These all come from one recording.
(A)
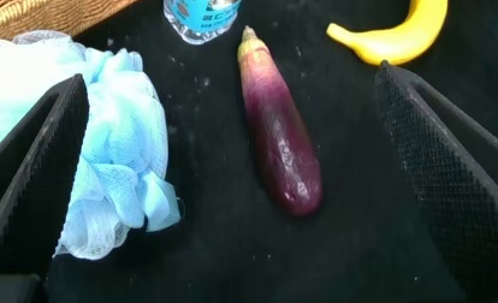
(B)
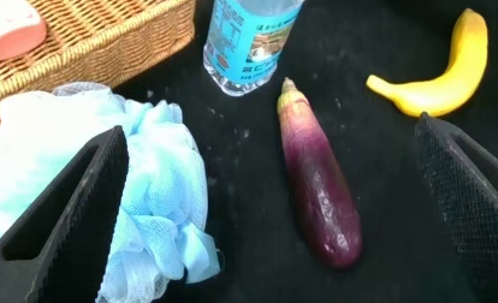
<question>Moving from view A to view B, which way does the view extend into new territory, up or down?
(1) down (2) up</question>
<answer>(2) up</answer>
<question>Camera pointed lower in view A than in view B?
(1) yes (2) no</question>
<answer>(1) yes</answer>
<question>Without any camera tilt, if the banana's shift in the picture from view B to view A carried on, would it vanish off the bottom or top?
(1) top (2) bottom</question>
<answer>(1) top</answer>
